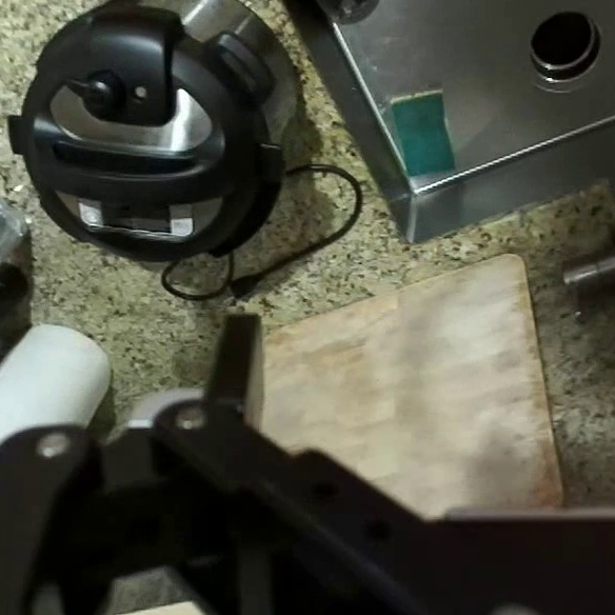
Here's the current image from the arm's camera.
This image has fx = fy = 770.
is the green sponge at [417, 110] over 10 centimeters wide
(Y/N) N
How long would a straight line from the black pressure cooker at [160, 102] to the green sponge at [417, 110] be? 47.5 centimeters
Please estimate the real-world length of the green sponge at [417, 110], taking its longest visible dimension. 11.5 centimeters
